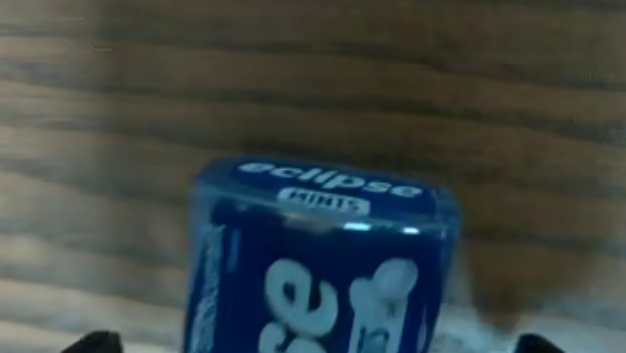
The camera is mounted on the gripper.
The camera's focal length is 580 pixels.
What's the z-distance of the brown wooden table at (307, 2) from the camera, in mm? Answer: 96 millimeters
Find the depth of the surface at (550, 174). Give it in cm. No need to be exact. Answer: 10 centimeters
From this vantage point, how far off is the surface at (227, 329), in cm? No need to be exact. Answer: 9 centimeters
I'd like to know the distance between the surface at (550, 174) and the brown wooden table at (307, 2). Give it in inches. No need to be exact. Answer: 2 inches
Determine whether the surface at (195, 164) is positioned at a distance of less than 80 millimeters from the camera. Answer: No
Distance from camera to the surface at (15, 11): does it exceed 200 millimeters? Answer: No
